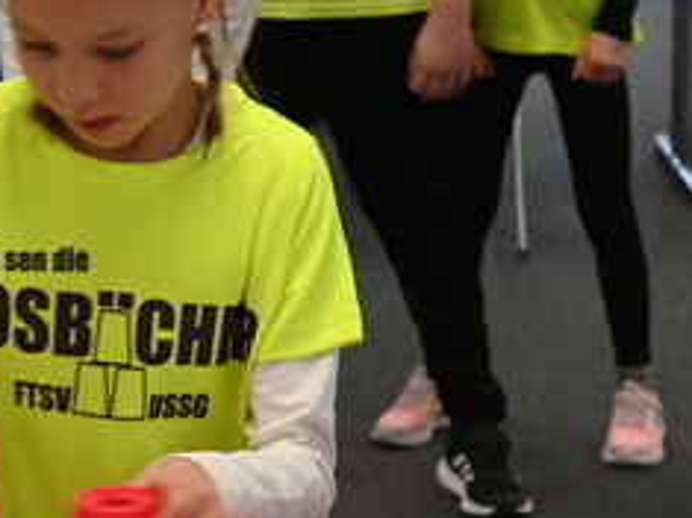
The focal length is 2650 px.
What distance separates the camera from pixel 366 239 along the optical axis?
5.57 metres

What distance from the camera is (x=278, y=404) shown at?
1713 mm

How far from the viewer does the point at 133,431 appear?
1790 millimetres

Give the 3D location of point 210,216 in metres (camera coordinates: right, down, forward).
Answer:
(-0.09, -0.03, 1.76)

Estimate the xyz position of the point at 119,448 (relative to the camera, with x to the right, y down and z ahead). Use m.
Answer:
(-0.15, 0.13, 1.79)

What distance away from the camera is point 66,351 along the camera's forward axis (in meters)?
1.78

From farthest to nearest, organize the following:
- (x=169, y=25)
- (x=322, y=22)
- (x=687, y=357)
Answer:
1. (x=687, y=357)
2. (x=322, y=22)
3. (x=169, y=25)

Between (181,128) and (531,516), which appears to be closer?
(181,128)

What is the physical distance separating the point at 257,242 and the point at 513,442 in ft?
8.47

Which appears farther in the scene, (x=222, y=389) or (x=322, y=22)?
(x=322, y=22)

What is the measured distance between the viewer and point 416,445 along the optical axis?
4249mm

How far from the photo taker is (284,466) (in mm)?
1638

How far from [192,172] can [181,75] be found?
86mm

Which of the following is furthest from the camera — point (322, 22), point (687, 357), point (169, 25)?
point (687, 357)

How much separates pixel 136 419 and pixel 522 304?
3.30 metres

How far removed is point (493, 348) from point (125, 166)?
3064 mm

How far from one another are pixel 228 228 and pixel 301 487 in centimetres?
21

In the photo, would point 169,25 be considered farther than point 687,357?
No

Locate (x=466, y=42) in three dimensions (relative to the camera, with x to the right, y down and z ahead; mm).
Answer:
(166, -298, 3667)

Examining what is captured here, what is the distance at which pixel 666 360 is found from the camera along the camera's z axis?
471 cm

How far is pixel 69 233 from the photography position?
1.76 metres

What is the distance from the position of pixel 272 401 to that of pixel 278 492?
0.40 feet

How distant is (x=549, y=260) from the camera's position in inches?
211
